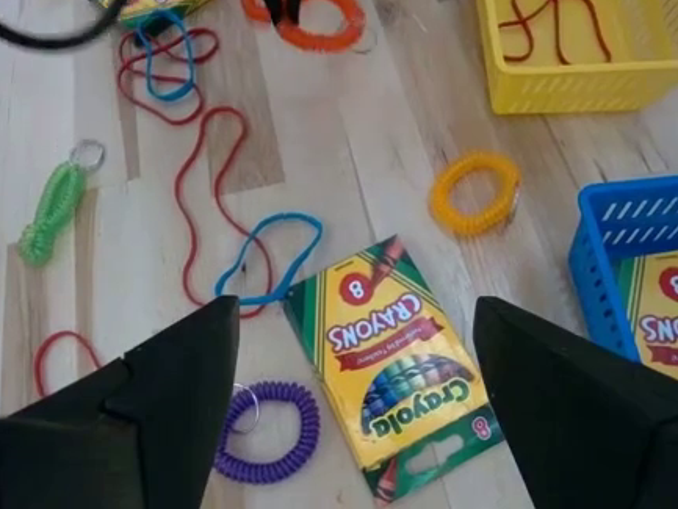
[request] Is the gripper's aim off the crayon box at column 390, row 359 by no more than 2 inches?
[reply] no
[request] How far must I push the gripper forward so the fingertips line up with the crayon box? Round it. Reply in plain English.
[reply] The approach-axis offset between the TCP and the crayon box is 5 inches.
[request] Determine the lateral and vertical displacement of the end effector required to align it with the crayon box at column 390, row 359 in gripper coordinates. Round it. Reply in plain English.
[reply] The sideways and vertical offset from the gripper's axis to the crayon box at column 390, row 359 is 1 inch to the right and 4 inches down.
